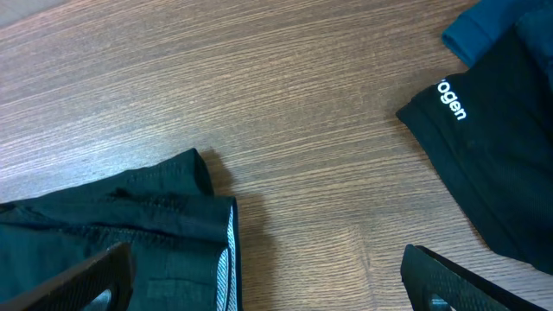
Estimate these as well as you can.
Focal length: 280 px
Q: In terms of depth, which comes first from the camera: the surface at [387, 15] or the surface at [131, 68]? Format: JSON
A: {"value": "surface at [387, 15]"}
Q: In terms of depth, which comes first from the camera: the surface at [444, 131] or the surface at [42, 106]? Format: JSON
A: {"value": "surface at [444, 131]"}
